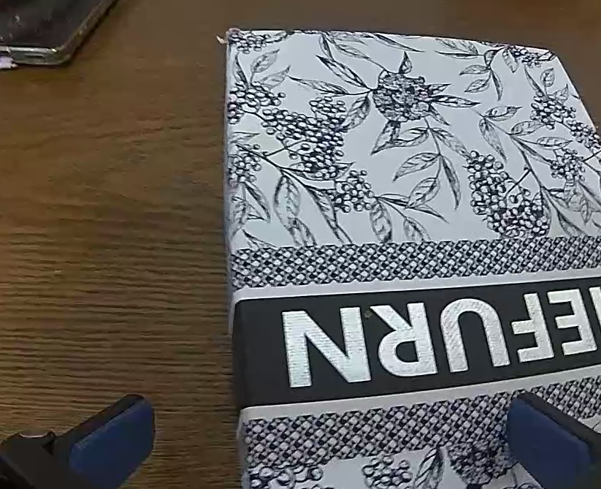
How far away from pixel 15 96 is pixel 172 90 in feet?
0.266

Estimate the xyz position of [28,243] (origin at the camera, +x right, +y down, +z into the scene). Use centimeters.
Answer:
(-10.8, -0.1, 19.7)

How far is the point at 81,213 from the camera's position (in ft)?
0.674

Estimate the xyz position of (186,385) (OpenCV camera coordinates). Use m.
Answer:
(-0.038, 0.047, 0.175)

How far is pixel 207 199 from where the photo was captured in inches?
8.41

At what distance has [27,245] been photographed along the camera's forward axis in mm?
196

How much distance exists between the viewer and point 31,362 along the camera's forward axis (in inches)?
6.82

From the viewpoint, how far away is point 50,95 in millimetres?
237

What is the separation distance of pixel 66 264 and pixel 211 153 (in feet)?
0.248

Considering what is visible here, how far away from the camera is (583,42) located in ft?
0.993

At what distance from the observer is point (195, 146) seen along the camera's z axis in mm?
227

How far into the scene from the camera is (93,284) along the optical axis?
7.50 inches

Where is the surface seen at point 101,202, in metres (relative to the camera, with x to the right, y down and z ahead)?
(-0.080, -0.017, 0.209)

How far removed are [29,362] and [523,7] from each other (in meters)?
0.344

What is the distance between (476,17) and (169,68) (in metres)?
0.186

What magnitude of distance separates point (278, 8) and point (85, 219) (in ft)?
0.532

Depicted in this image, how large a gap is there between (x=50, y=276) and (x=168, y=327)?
0.169ft

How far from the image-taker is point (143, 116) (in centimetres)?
23.3
